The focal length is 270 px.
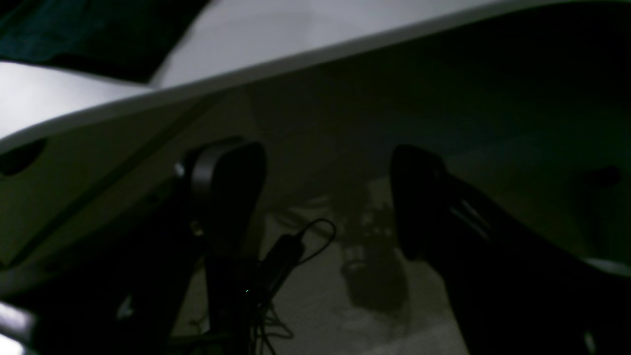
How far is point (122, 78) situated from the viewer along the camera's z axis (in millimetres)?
125

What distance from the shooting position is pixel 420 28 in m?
0.129

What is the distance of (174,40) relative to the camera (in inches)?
5.10

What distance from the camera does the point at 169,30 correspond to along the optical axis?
0.133 m

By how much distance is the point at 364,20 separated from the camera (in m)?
0.129

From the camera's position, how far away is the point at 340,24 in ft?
0.420
